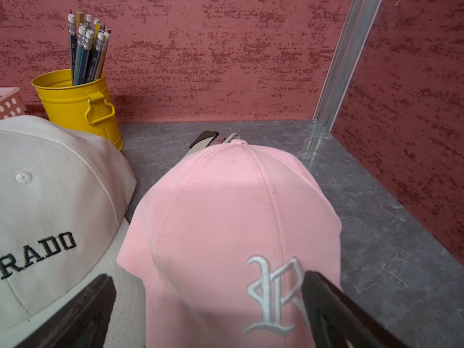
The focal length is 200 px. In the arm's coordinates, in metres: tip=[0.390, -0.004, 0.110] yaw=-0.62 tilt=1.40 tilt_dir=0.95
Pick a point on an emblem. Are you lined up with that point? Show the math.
Emblem: pixel (273, 293)
Where the gripper would land, going straight down: (208, 319)
Error right in the image ≈ 0.037 m
Error up in the image ≈ 0.005 m
Image right, in the arm's axes = (cos(yaw), sin(yaw)) = (cos(-0.62), sin(-0.62)) = (0.814, -0.581)
Image up, in the arm's axes = (-sin(yaw), cos(yaw)) = (0.581, 0.814)
Move = error right · image right + error up · image up = 0.037 · (0.814, -0.581) + 0.005 · (0.581, 0.814) = (0.033, -0.017) m
Goal = tip + move = (0.390, -0.004) + (0.033, -0.017) = (0.423, -0.021) m
Length of the move = √(0.033² + (-0.017)²) = 0.037 m
Lined up (within 0.02 m)? 0.037 ≥ 0.02, so no
